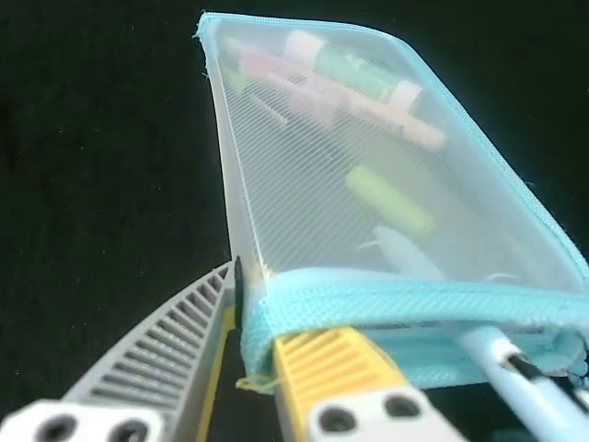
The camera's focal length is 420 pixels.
Q: For this image, determine the depth of the surface at (139, 265).
A: Roughly 23.4 centimetres
Q: what depth is the surface at (81, 44) at
A: Roughly 25.8 centimetres
Q: Is the surface at (491, 98) at less than 20 centimetres from the camera?
A: No
Q: How much is the distance from the surface at (139, 265) to the surface at (81, 44)?
A: Roughly 14.2 centimetres
Q: Is the surface at (530, 87) more distant from the camera than 58 centimetres?
A: No
Q: Give me the depth of the surface at (434, 84).
A: Roughly 26.3 centimetres
